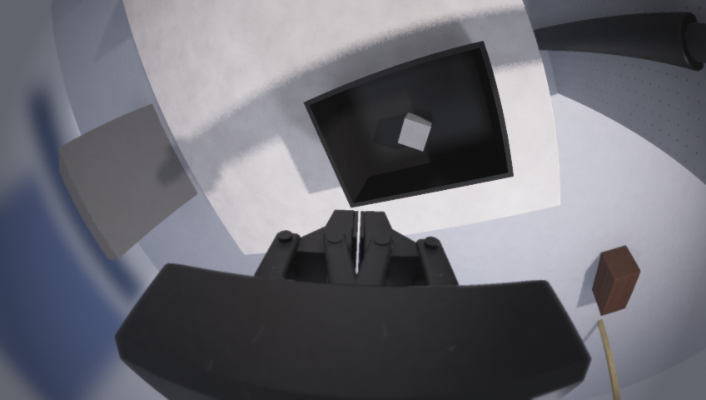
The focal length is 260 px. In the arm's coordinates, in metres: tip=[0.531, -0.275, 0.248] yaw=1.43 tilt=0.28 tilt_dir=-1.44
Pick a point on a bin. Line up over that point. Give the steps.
Bin: pixel (427, 93)
Where the gripper would land: (419, 103)
Offset right in the picture ≈ 0.009 m
Offset up in the picture ≈ 0.013 m
Picture right, in the arm's axes = (cos(yaw), sin(yaw)) = (cos(1.43), sin(1.43)) = (0.140, 0.990)
Picture up, in the arm's axes = (-sin(yaw), cos(yaw)) = (-0.990, 0.140)
Move = offset right · picture right + offset up · picture up = 0.009 · (0.140, 0.990) + 0.013 · (-0.990, 0.140) = (-0.012, 0.011) m
Goal = tip + move = (0.531, -0.275) + (-0.012, 0.011) = (0.519, -0.264) m
Length of the move = √((-0.012)² + 0.011²) = 0.016 m
Lined up before the move (within 0.02 m)? 0.016 < 0.02, so yes
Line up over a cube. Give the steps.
Cube: pixel (415, 132)
Where the gripper would land: (419, 103)
Offset right in the picture ≈ 0.001 m
Offset up in the picture ≈ -0.030 m
Picture right, in the arm's axes = (cos(yaw), sin(yaw)) = (cos(1.43), sin(1.43)) = (0.140, 0.990)
Picture up, in the arm's axes = (-sin(yaw), cos(yaw)) = (-0.990, 0.140)
Move = offset right · picture right + offset up · picture up = 0.001 · (0.140, 0.990) + (-0.030) · (-0.990, 0.140) = (0.030, -0.003) m
Goal = tip + move = (0.531, -0.275) + (0.030, -0.003) = (0.561, -0.278) m
Length of the move = √(0.030² + (-0.003)²) = 0.030 m
Lined up before the move (within 0.02 m)? 0.030 ≥ 0.02, so no
